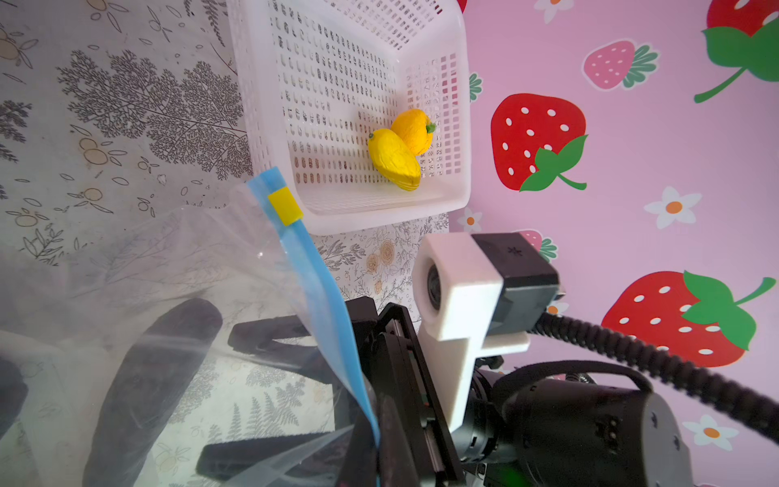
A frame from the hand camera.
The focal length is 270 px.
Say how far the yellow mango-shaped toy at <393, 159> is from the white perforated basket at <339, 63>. about 130 mm
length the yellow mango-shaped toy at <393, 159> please about 105 mm
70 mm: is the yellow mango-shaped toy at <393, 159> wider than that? no
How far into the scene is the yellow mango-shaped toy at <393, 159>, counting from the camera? about 370 mm
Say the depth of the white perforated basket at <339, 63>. about 347 mm
